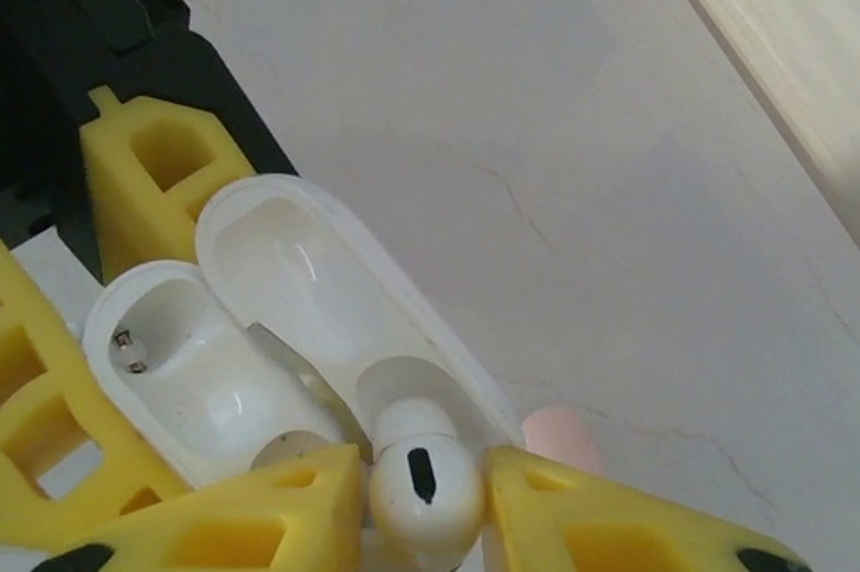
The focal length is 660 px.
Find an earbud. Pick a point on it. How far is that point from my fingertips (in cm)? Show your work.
Where the fingertips would meet: pixel (420, 475), depth ~ 9.4 cm
Earbud: pixel (426, 492), depth ~ 7.8 cm
Ahead = object depth - fingertip depth = 7.8 - 9.4 = -1.6 cm
Right of the fingertips ~ 0.1 cm
Down from the fingertips ~ -0.4 cm
Straight-line distance = sqrt(ahead**2 + right**2 + down**2) = sqrt((-1.6)**2 + 0.1**2 + (-0.4)**2) = 1.7 cm
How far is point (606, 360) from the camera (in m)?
0.456
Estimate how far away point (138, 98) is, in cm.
10.8
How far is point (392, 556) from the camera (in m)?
0.083
